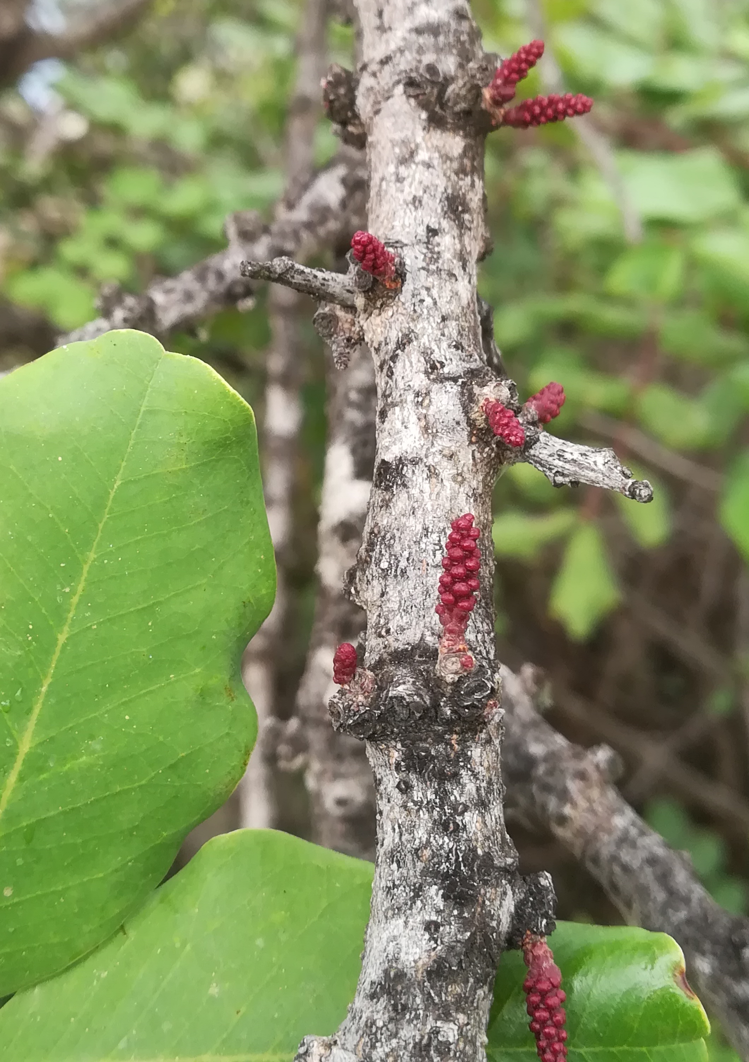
Is the rough woody stem seen at (583, 466) less than 7 cm away from where the picture was taken?
a) No
b) Yes
Answer: a
Is the red bud cluster at branch base seen at (459, 576) less than 4.2 cm away from where the picture was taken?
a) No
b) Yes
Answer: a
Is the knot on branch seen at (416, 699) less than 19 cm away from where the picture was taken?
a) No
b) Yes
Answer: b
Is pixel (53, 492) less than 4.6 cm away from where the picture was taken?
a) Yes
b) No
Answer: b
Is pixel (434, 411) less than 8 cm away from where the picture was taken?
a) No
b) Yes
Answer: a
Is pixel (187, 432) less than 18 cm away from where the picture was taken?
a) Yes
b) No
Answer: a
